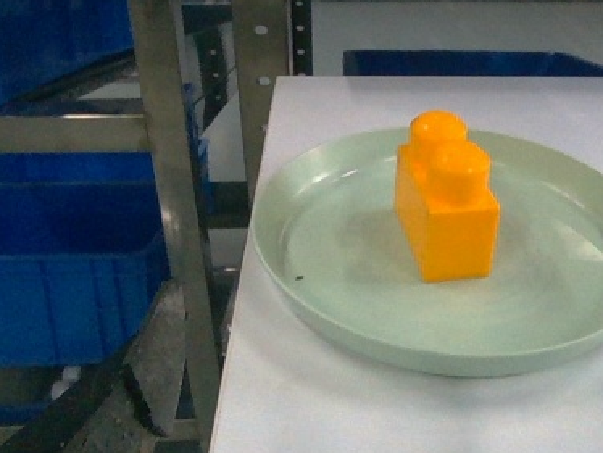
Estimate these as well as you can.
What's the range from the camera to the spot at [465, 418]?
(a) 23cm
(b) 35cm
a
What's the z-distance of the spot at [55, 7] from the camera?
(a) 164cm
(b) 77cm
b
Give me the range from the camera to the spot at [553, 224].
(a) 45cm
(b) 32cm
b
How far into the scene is the spot at [392, 395], counting from the camera?
(a) 11cm
(b) 24cm
b
How far does the spot at [553, 224] sit from the spot at [392, 395]?
(a) 14cm
(b) 24cm
a
What's the depth to the spot at [273, 189]?
(a) 56cm
(b) 97cm
(c) 165cm
(d) 33cm
d
Quick one: the spot at [347, 408] or the spot at [366, 181], which is farther out from the camera?
(a) the spot at [347, 408]
(b) the spot at [366, 181]
b
What distance separates the spot at [55, 7] from the spot at [465, 418]?
(a) 49cm
(b) 24cm
(c) 71cm
(d) 34cm
c
